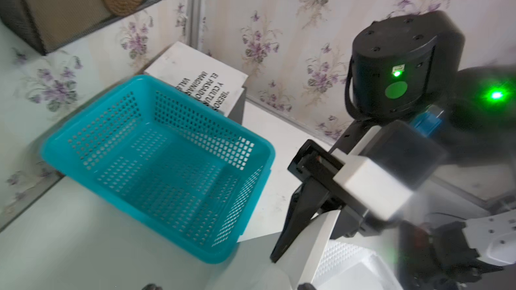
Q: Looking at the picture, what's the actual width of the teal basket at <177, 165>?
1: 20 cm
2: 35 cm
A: 2
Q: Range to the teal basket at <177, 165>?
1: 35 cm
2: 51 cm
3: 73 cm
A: 2
